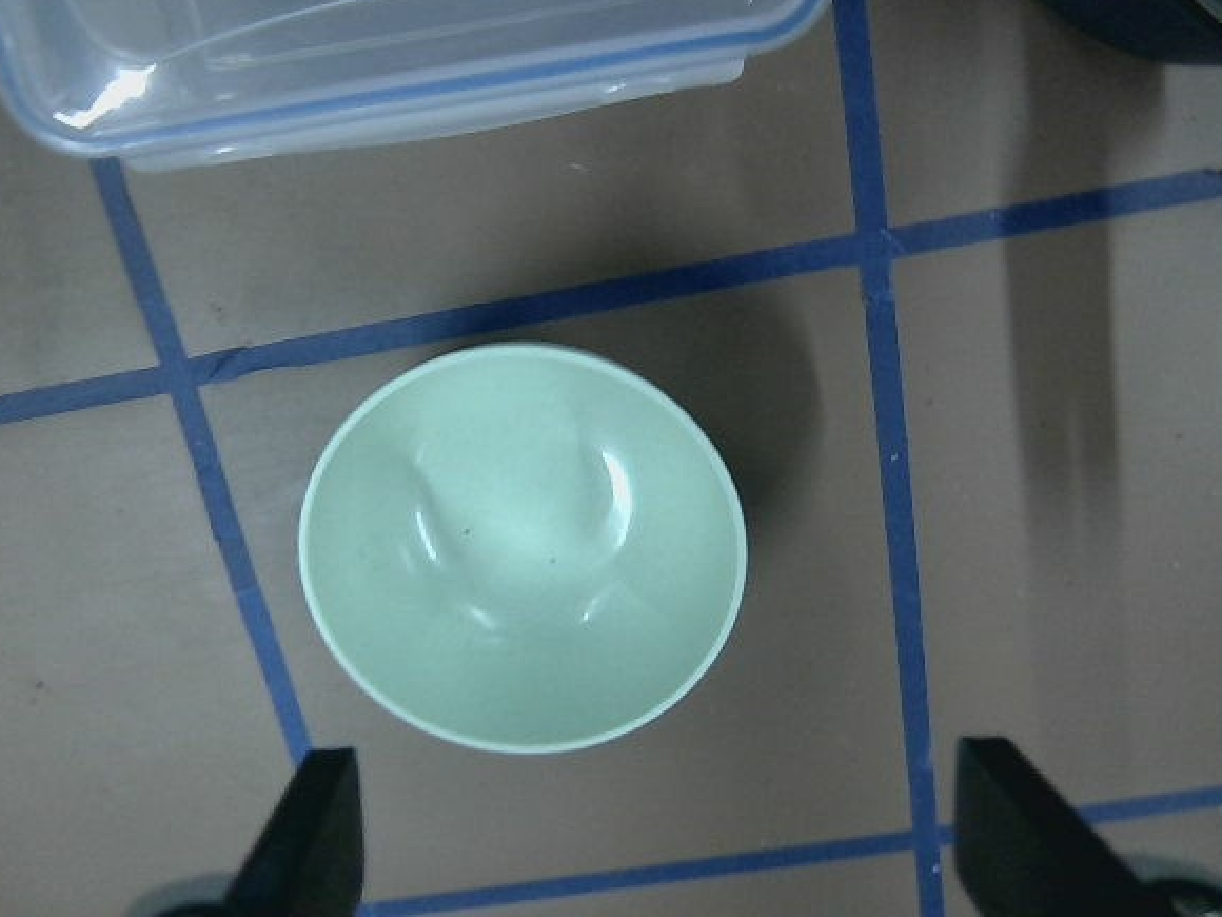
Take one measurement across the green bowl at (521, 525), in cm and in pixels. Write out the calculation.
Physical size: about 13.3 cm
Edges: (300, 548), (744, 548)
Size in pixels = 744 - 300 = 444 px
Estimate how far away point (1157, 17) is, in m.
0.238
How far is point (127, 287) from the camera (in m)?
0.328
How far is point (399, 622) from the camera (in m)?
0.328
